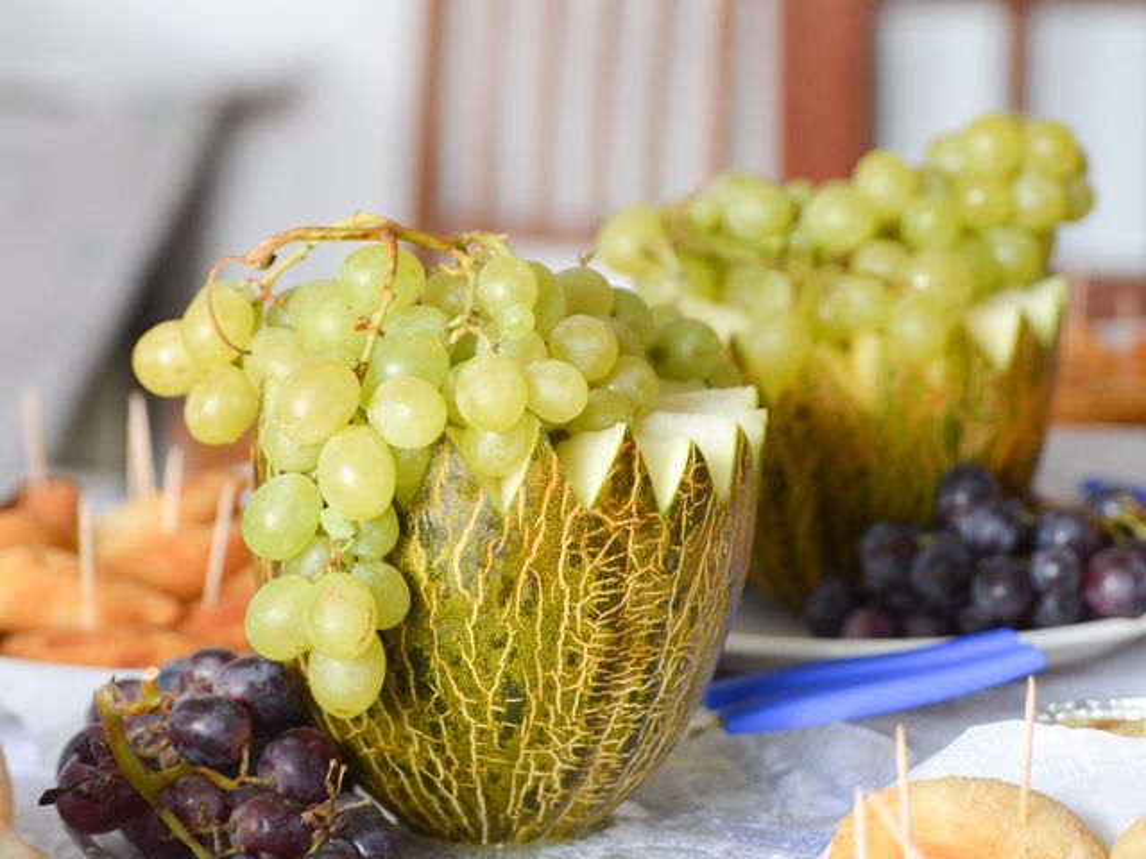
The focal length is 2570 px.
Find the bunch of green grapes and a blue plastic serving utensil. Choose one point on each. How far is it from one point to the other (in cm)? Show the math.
Bunch of green grapes: pixel (391, 410), depth ≈ 71.9 cm
Blue plastic serving utensil: pixel (858, 666), depth ≈ 89.8 cm
Difference in the image plane ≈ 17.5 cm
Depth difference = 89.8 − 71.9 = 17.9 cm
Distance = √(difference in the image plane² + depth difference²) = √(17.5² + 17.9²) = 25.0 cm
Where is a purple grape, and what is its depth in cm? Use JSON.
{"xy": [92, 799], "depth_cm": 73.9}
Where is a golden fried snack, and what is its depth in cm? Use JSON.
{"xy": [176, 559], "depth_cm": 98.7}
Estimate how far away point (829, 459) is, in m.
1.025
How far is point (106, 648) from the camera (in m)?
0.899
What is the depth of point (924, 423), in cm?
102.4
